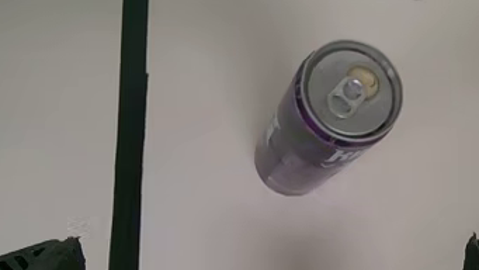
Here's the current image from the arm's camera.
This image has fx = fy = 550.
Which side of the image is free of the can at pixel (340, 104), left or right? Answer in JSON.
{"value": "left"}
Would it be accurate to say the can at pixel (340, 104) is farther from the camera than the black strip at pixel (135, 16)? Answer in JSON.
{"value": "no"}
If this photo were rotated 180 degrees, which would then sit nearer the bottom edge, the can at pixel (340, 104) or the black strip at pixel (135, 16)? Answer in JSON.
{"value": "the black strip"}
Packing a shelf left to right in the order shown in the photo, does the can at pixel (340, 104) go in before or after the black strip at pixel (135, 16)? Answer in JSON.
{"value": "after"}
